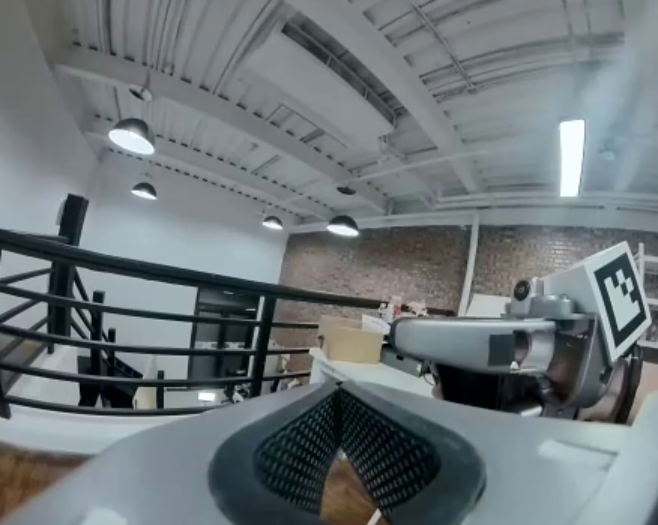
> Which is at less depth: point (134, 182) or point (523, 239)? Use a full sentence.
Of point (134, 182) and point (523, 239), the one in front from the camera's view is point (523, 239).
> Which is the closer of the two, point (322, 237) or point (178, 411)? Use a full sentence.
Comparing point (322, 237) and point (178, 411), the smaller distance from the camera belongs to point (178, 411).
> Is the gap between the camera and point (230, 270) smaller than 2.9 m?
no
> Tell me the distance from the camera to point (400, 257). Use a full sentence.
The picture puts point (400, 257) at a depth of 4.15 m.
